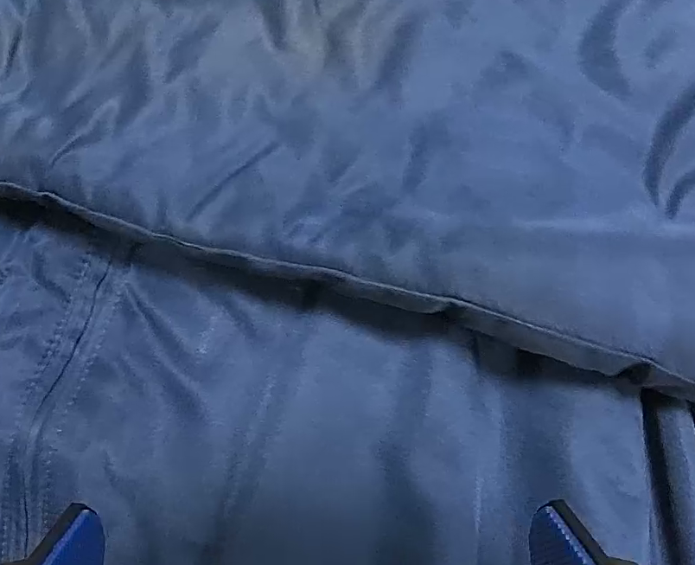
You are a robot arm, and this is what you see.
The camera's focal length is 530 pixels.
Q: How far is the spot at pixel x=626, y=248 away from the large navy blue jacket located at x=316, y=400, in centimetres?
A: 12 centimetres
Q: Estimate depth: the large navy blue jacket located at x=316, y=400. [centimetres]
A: 19 centimetres
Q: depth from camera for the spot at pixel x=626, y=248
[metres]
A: 0.17 metres
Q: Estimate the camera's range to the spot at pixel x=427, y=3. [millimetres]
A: 206 millimetres
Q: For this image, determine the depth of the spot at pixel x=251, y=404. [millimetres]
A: 187 millimetres
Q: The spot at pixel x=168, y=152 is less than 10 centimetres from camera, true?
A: No
